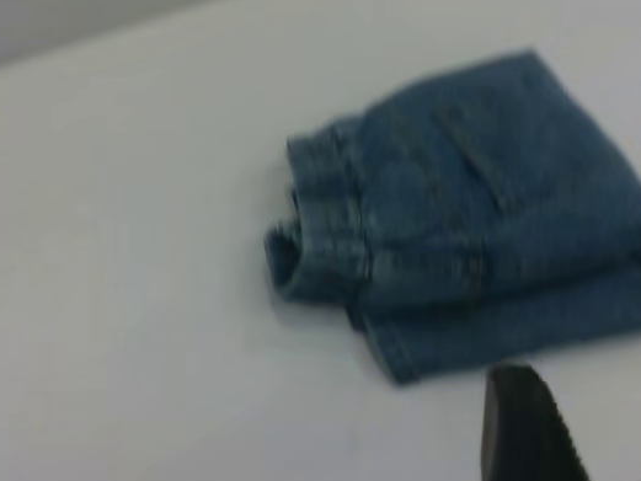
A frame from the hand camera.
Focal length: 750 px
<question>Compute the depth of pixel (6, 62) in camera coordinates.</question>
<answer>approximately 0.679 m</answer>
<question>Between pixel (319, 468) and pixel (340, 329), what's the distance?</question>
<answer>approximately 0.095 m</answer>
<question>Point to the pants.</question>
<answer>(477, 206)</answer>
